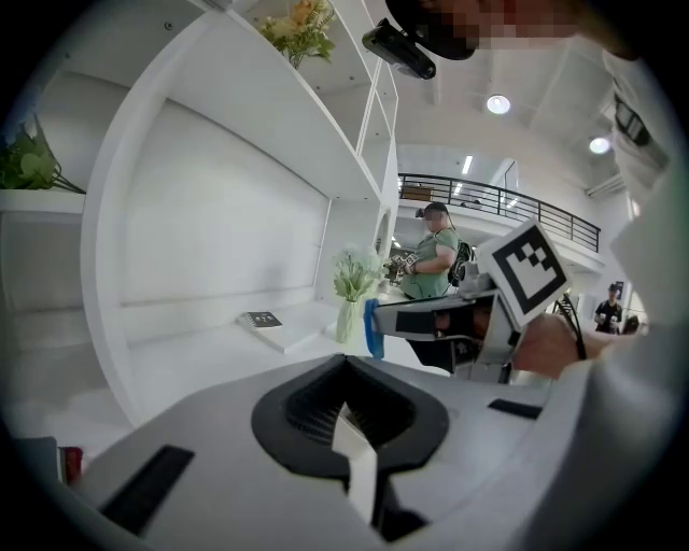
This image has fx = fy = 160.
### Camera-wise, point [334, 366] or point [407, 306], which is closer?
point [334, 366]

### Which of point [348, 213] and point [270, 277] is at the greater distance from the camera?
point [348, 213]

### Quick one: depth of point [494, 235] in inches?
125.2 in

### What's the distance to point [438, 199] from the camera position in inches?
146.7 in

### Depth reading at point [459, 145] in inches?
129.2 in

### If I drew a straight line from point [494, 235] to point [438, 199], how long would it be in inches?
67.7 in

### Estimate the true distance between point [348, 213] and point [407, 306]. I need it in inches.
25.5 in

